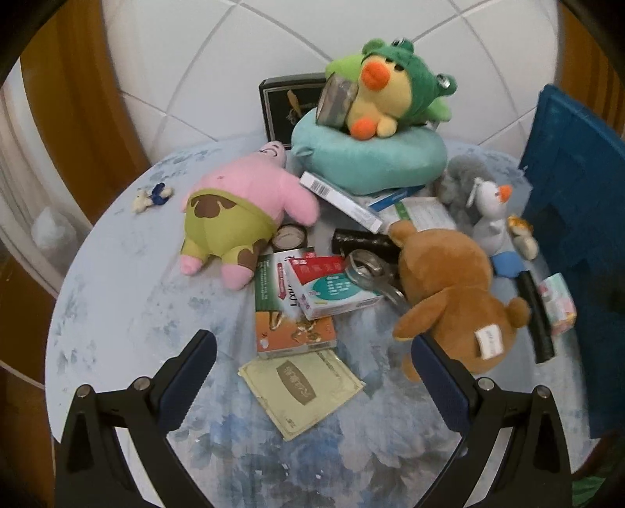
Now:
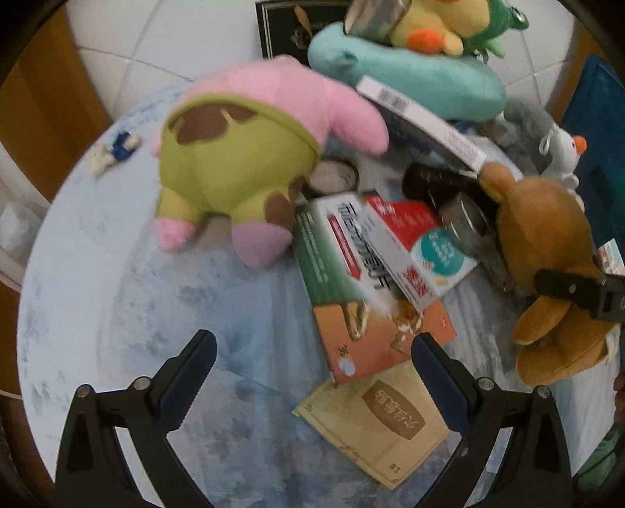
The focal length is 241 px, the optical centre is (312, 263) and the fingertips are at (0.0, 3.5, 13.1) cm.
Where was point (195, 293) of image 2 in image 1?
[198, 301]
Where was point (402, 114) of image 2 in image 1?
[325, 198]
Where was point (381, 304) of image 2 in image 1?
[292, 314]
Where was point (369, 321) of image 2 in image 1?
[282, 321]
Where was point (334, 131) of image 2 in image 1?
[285, 210]
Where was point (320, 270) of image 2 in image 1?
[264, 293]
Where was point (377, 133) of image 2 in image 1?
[308, 212]
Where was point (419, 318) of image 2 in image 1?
[312, 324]
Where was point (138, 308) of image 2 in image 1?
[161, 306]
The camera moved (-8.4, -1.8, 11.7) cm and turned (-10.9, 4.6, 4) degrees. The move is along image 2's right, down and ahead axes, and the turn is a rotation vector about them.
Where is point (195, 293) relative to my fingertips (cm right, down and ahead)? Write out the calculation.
Match in image 1: (198, 301)
Lens distortion: too large to triangulate
Depth ~ 18.3 cm
Right of the camera ~ -9.7 cm
Down from the camera ~ 2.5 cm
From the fingertips = (right, down, depth) - fingertips = (-9.7, 2.5, 18.3) - (0.0, 3.5, 13.1) = (-9.7, -1.0, 5.2) cm
Between the fingers? no
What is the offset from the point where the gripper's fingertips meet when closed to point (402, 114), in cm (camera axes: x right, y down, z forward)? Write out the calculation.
Match in image 1: (325, 198)
Lens distortion: too large to triangulate
Depth ~ 15.2 cm
Right of the camera ~ 7.1 cm
Down from the camera ~ -11.6 cm
From the fingertips = (right, down, depth) - fingertips = (7.1, -11.6, 15.2) - (0.0, 3.5, 13.1) = (7.1, -15.1, 2.1) cm
Between the fingers? no
